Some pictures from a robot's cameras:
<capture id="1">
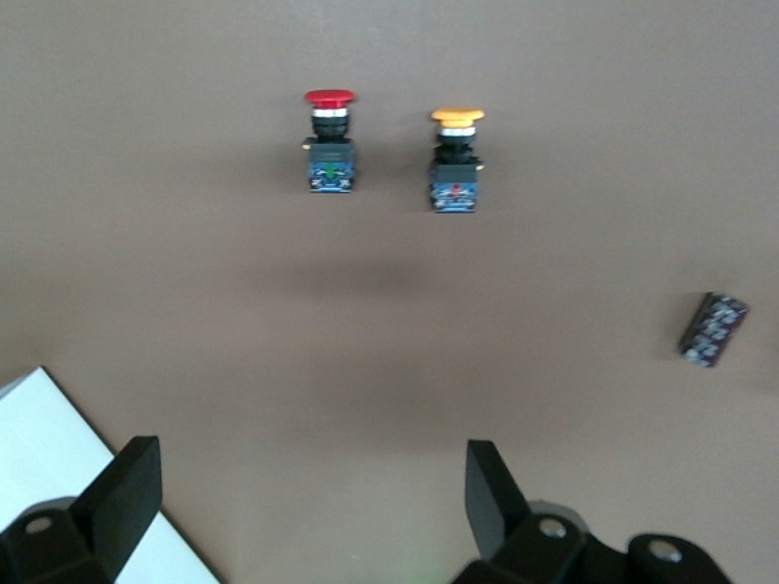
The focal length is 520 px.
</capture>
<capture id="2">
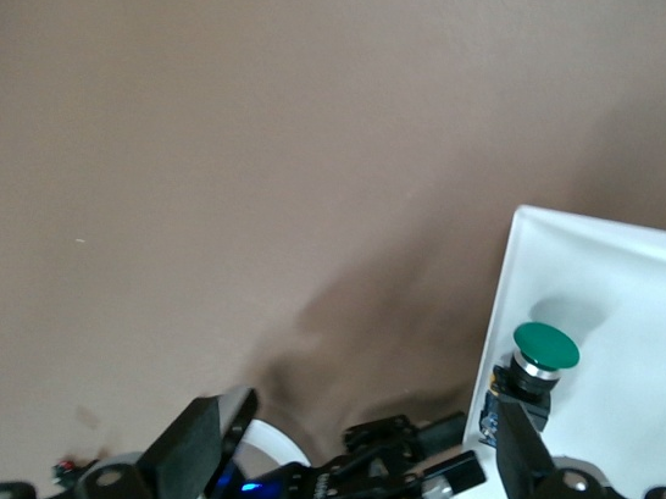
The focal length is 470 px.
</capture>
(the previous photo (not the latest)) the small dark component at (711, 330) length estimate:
65 mm
